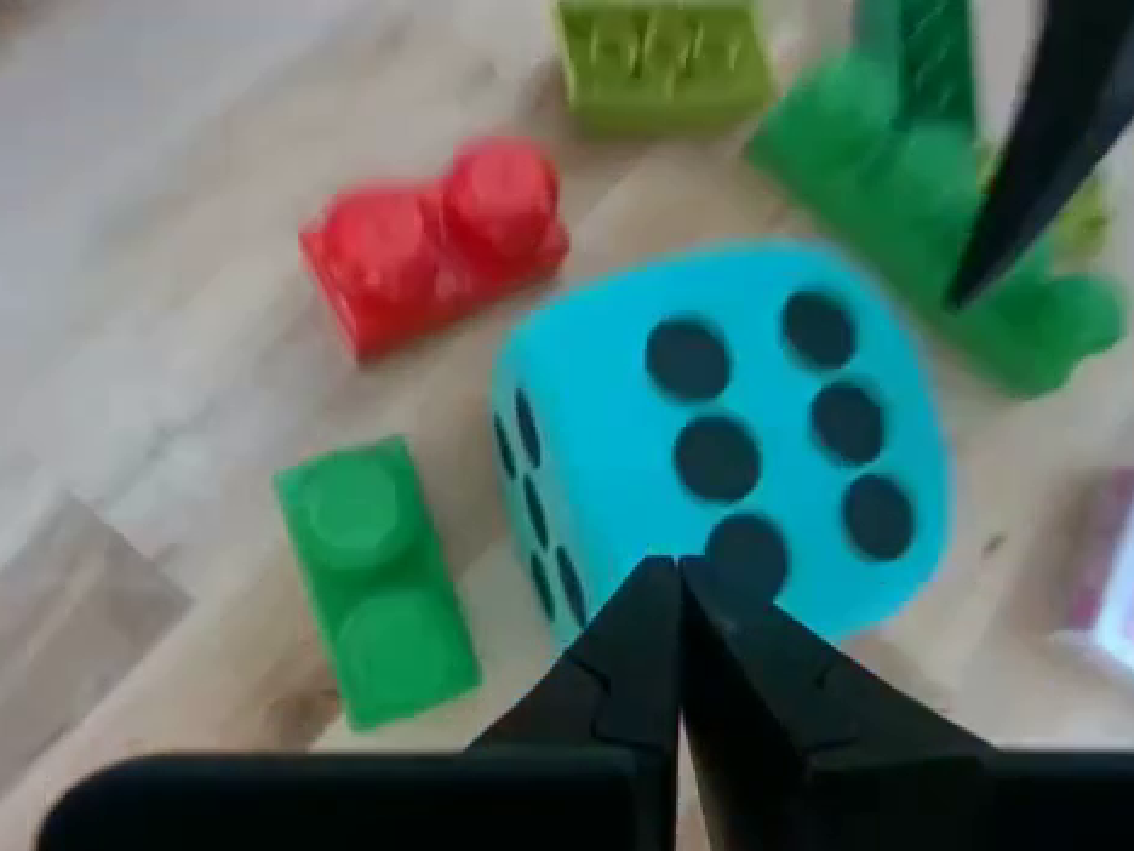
(1) how wide the green brick near (352, 505) is?
A) 3.0 cm
B) 1.5 cm
Solution: A)
(2) Is it the die near (718, 432) or the green brick near (352, 505) that's farther from the camera?
A) the die
B) the green brick
Solution: B)
(3) The length of the green brick near (352, 505) is what?
A) 5.8 cm
B) 2.9 cm
Solution: A)
